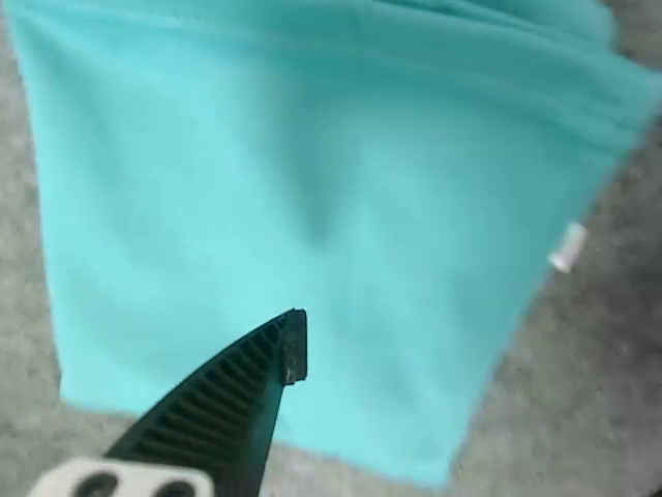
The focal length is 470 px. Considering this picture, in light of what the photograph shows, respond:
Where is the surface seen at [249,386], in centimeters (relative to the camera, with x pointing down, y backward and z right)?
(3.0, -10.1, -2.0)

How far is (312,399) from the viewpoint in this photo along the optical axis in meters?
0.189

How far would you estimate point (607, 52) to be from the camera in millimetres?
130

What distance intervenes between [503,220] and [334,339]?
0.075 metres

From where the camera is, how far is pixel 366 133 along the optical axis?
0.445ft

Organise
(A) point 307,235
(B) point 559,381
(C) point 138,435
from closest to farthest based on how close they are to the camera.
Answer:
(C) point 138,435, (A) point 307,235, (B) point 559,381

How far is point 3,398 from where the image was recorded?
0.194 metres

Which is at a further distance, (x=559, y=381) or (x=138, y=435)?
(x=559, y=381)

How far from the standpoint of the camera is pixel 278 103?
134 millimetres

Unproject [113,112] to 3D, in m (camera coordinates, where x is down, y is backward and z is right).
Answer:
(-0.042, -0.145, -0.070)

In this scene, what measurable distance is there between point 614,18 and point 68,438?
10.01 inches

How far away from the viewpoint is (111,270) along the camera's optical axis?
0.167m

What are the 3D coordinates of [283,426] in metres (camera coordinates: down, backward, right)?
(0.074, -0.196, -0.024)

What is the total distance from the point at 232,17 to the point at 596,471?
0.225m

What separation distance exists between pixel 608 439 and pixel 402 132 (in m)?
0.157

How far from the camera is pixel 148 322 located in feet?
0.578

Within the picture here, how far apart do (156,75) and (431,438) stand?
17.0 centimetres

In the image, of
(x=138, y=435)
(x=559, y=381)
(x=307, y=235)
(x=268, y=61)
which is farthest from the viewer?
(x=559, y=381)

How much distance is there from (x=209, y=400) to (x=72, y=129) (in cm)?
10.4

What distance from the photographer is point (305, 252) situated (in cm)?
15.7

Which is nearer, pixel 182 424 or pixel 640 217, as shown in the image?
pixel 182 424

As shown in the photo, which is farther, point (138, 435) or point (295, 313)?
point (295, 313)

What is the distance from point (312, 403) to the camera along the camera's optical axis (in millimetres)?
190
